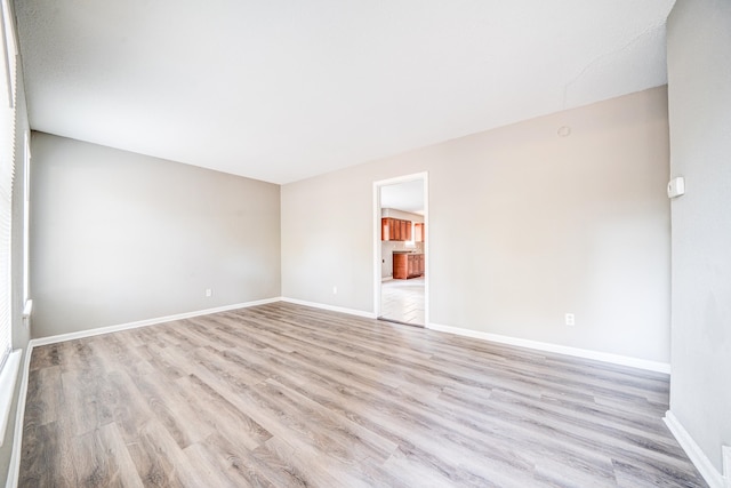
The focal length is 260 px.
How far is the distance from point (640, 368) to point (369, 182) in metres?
3.67

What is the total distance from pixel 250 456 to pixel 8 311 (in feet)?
5.00

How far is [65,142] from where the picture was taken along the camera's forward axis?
3.22 m

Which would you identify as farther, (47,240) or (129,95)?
(47,240)

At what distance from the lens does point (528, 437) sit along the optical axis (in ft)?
4.89

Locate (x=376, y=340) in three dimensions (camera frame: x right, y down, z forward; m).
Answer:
(0.13, 1.15, 3.12)

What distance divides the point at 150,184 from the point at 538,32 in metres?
4.83

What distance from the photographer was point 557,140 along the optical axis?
2.66 meters

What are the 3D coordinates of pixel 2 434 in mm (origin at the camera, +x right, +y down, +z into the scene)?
(-1274, 670, 914)

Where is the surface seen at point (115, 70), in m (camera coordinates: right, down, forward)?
(-1.93, -1.34, 2.01)

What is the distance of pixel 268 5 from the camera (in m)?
1.50

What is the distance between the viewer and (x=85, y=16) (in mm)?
1552

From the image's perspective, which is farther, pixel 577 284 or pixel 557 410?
pixel 577 284

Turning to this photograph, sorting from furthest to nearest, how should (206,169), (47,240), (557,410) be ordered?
1. (206,169)
2. (47,240)
3. (557,410)

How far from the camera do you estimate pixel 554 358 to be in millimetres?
2516

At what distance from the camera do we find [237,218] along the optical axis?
4.85 meters

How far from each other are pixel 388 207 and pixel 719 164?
26.0 feet

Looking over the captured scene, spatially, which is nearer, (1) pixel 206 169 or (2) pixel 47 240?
(2) pixel 47 240

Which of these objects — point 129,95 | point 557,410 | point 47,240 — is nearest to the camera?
point 557,410

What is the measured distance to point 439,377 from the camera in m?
2.18

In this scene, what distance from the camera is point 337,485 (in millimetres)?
1200

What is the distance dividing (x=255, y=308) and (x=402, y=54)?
4.57 m

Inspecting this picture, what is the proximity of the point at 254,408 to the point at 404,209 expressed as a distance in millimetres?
8483
